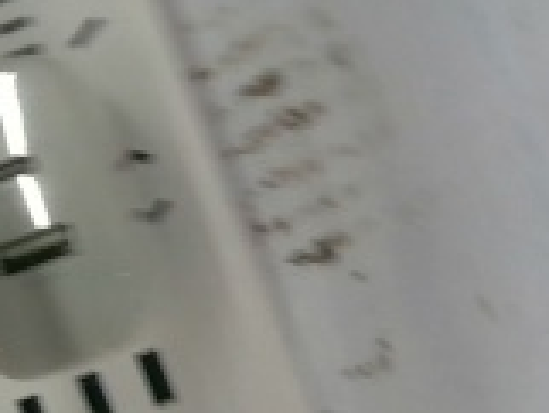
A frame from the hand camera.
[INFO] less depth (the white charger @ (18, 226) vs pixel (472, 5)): the white charger @ (18, 226)
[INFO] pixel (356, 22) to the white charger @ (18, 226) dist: 0.10 m
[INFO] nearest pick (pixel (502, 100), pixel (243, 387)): pixel (243, 387)
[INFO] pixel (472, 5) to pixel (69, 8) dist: 0.11 m
